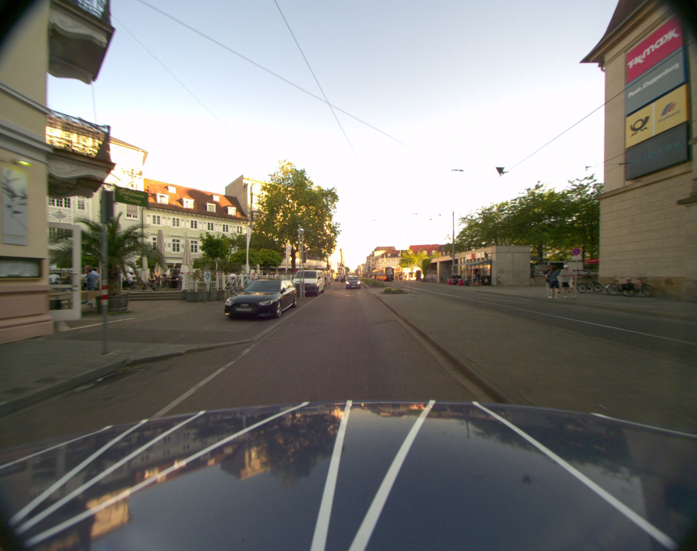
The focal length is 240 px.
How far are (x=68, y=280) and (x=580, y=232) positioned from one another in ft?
149

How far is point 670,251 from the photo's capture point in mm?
13514

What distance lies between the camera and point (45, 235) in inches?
231

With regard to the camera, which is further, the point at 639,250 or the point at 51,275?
the point at 639,250

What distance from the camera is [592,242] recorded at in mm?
30772

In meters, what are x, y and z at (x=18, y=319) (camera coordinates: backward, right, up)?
(-5.39, -7.30, -0.91)

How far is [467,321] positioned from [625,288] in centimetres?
1380

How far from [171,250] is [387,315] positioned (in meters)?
39.9

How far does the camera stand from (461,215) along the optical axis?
43.7 meters

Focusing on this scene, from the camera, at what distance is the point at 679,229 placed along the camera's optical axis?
1315 cm

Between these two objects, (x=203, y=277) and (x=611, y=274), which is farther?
(x=611, y=274)

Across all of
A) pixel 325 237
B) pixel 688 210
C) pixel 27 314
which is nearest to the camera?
pixel 27 314

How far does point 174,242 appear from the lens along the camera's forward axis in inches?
1470

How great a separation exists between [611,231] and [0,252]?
2765 cm

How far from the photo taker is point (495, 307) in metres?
11.4

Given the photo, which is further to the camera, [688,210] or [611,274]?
[611,274]

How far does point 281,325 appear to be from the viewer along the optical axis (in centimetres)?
829

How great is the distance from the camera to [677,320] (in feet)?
25.6

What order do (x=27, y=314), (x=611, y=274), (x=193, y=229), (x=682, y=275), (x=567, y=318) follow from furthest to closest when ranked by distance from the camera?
(x=193, y=229), (x=611, y=274), (x=682, y=275), (x=567, y=318), (x=27, y=314)

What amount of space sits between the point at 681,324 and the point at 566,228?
1299 inches

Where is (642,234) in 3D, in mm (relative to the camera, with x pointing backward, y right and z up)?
(-14796, 17702, 2628)

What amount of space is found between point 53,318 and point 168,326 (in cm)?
252

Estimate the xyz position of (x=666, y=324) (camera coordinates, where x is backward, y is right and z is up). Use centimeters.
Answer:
(-760, 983, -142)
